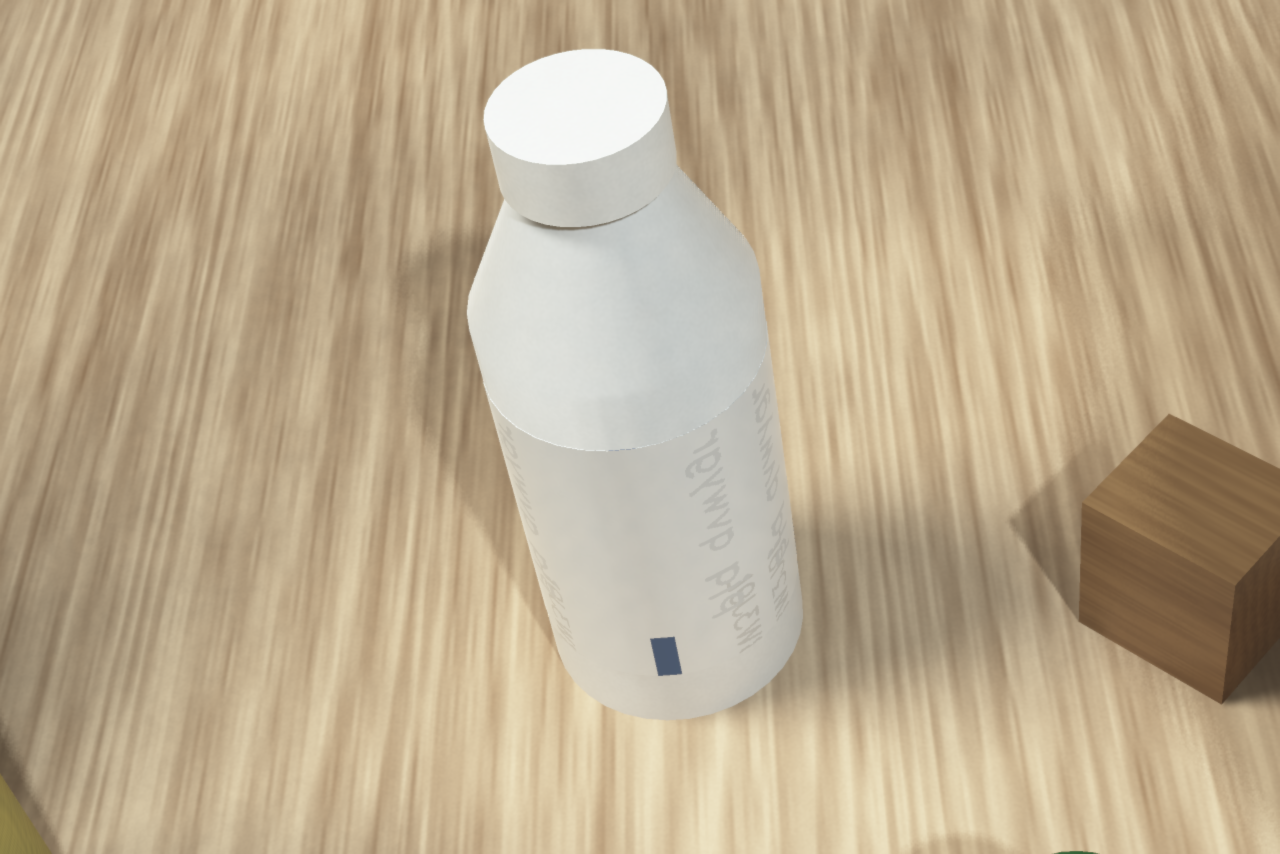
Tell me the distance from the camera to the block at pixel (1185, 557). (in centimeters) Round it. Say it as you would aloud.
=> thirty-seven centimetres
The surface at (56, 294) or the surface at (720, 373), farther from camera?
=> the surface at (56, 294)
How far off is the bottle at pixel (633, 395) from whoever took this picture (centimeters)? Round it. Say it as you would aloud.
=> thirty-four centimetres
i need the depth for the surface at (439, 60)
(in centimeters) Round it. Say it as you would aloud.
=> fifty-seven centimetres
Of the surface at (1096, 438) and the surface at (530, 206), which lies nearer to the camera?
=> the surface at (530, 206)
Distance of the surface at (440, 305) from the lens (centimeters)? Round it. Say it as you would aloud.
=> fifty centimetres
